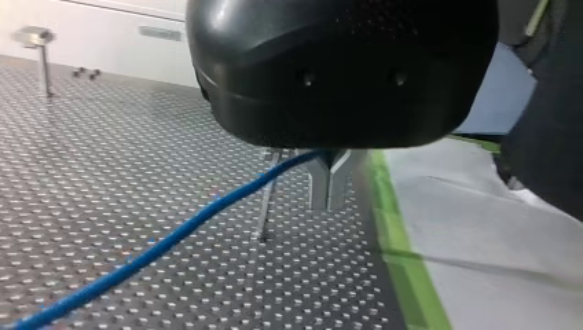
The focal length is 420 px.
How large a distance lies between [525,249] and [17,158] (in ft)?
2.296

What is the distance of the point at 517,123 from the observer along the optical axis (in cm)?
89.5

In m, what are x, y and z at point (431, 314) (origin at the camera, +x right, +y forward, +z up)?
(0.142, 0.443, -0.144)

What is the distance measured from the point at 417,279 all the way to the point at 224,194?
265 mm

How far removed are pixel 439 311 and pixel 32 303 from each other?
1.287 ft

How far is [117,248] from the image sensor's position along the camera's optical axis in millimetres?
436

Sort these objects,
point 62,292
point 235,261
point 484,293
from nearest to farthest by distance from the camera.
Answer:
point 62,292 < point 235,261 < point 484,293

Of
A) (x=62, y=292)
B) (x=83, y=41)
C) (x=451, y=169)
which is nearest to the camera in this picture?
(x=62, y=292)

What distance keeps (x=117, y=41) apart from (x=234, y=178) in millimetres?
896

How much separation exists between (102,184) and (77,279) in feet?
0.540

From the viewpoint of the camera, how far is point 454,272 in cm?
51.2

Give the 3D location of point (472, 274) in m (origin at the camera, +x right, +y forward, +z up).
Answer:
(0.218, 0.518, -0.119)

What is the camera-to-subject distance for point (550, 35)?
43.69 inches

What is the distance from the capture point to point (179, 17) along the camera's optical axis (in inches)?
48.26

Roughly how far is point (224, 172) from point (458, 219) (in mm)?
356

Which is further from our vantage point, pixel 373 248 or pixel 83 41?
pixel 83 41

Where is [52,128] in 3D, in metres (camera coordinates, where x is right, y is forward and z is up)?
(-0.358, 0.618, 0.073)

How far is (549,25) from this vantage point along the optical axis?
1.123m

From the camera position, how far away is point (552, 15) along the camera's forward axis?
3.675 feet

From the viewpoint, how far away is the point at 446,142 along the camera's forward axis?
895mm

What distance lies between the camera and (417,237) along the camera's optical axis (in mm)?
561

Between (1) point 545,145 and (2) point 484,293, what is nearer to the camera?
(2) point 484,293
